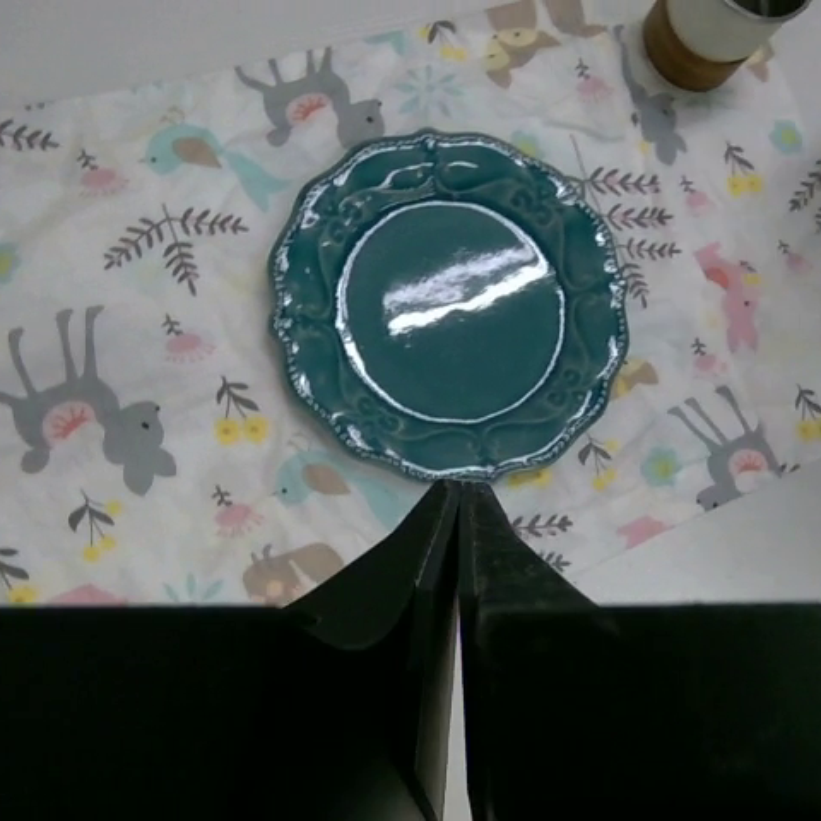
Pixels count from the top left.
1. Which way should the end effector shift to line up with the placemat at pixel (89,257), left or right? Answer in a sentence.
The lateral correction needed for the placemat at pixel (89,257) is to the left.
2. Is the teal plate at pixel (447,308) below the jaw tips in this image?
No.
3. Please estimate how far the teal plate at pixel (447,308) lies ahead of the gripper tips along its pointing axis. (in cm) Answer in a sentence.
Along the tool axis, the teal plate at pixel (447,308) sits beyond the tool tip by 21.4 centimetres.
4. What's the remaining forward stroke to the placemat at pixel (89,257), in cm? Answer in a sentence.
Ignoring sideways offset, the placemat at pixel (89,257) is ahead of the fingertips along the approach axis by 20.9 centimetres.
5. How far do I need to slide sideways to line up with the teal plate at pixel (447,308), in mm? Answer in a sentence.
The left/right displacement of the teal plate at pixel (447,308) relative to the tool tip is 16 millimetres to the left.
